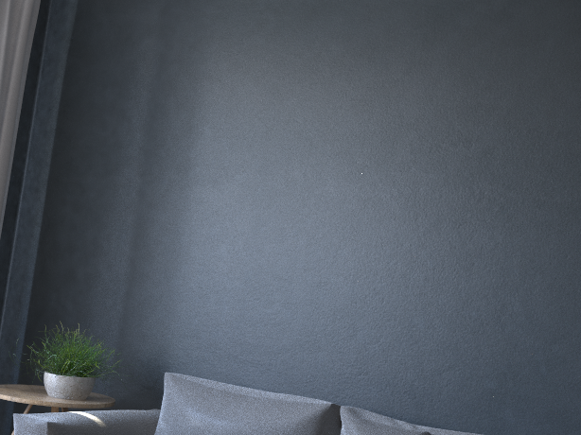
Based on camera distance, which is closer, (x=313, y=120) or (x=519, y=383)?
(x=519, y=383)

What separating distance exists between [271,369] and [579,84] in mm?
1805

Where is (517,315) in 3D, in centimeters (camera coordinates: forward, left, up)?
(333, -90, -39)

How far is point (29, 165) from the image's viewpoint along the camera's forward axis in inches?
189

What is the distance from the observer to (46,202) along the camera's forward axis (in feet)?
15.4

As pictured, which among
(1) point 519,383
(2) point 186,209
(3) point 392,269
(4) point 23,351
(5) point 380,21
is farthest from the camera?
(4) point 23,351

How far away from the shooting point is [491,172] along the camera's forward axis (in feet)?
11.4

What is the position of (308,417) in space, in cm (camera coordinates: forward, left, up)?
(332, -7, -80)

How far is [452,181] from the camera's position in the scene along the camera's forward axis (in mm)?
3558

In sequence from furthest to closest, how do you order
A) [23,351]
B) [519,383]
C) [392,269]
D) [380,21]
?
[23,351] → [380,21] → [392,269] → [519,383]

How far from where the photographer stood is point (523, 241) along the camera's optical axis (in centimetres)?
337

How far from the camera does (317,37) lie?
4007 millimetres

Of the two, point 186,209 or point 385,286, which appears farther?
point 186,209

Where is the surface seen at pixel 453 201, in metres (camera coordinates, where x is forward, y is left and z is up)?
(3.54, -0.69, 0.06)

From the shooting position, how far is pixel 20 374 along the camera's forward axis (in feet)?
15.0

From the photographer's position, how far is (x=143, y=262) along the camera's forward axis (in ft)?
14.1

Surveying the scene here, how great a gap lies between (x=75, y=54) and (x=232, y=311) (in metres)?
1.83

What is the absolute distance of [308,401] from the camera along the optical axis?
3.40m

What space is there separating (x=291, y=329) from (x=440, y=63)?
1.35m

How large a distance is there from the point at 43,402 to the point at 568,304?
2.26 metres

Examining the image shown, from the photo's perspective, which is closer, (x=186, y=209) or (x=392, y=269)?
(x=392, y=269)

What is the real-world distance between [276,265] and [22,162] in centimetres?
180

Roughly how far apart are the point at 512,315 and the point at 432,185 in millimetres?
648
